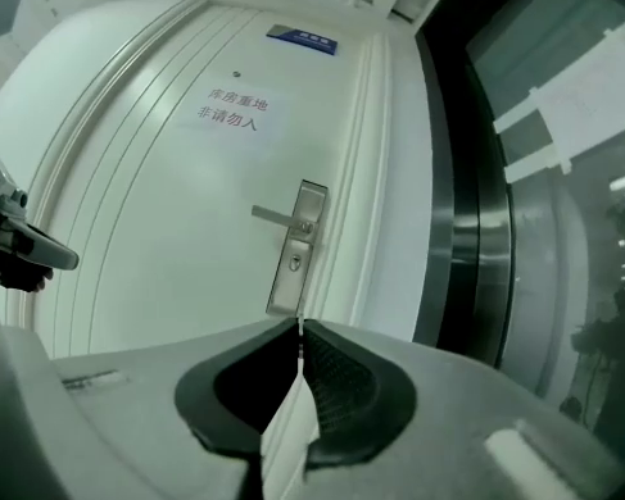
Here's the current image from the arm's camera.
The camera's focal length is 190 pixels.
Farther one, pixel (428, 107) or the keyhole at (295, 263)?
pixel (428, 107)
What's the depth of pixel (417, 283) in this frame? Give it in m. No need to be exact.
0.50 meters
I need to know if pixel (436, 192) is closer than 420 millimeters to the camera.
no
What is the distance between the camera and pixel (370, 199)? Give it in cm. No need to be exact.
46 centimeters
